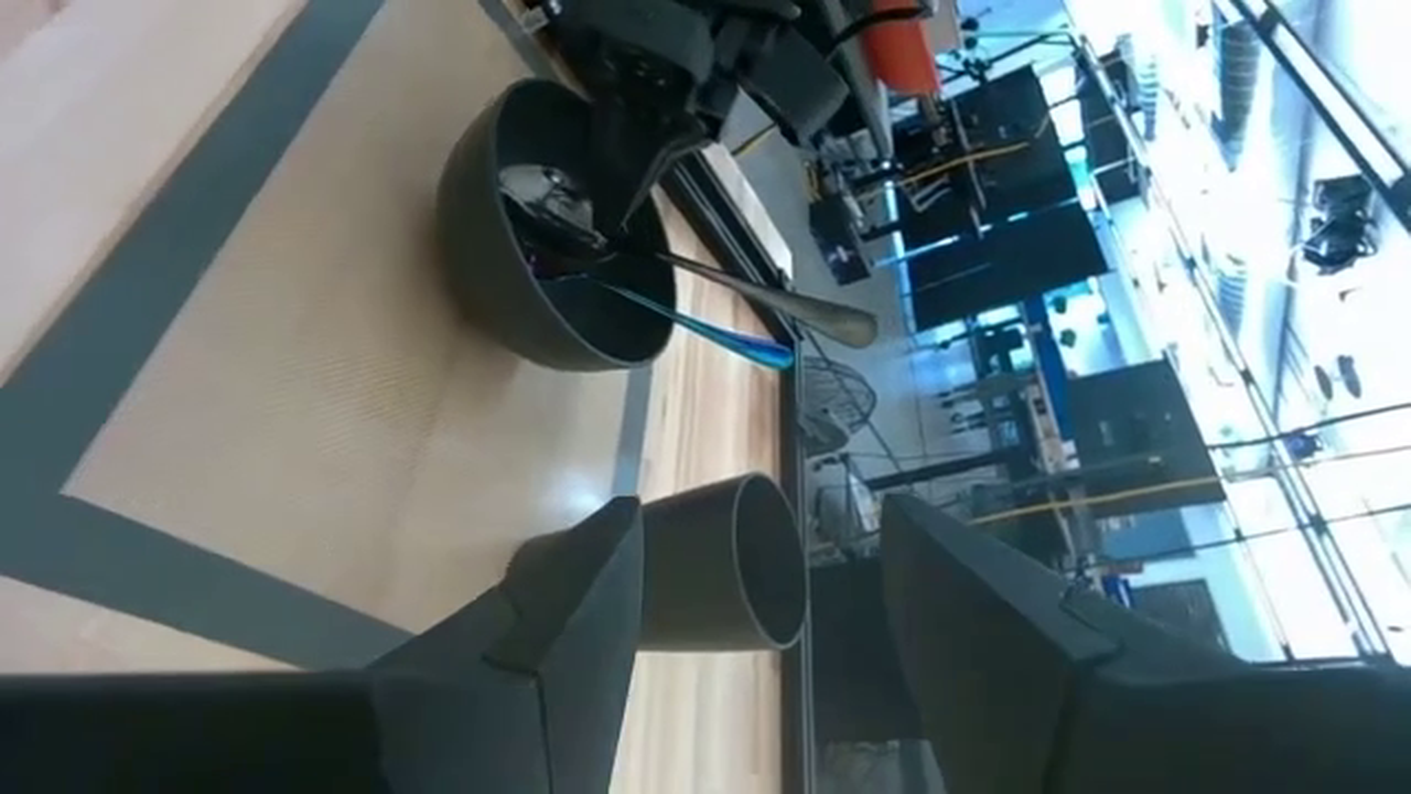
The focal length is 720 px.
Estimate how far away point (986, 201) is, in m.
4.492
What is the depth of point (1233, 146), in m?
4.025
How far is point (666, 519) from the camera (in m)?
0.305
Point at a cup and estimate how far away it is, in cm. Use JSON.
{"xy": [711, 572], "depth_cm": 28.2}
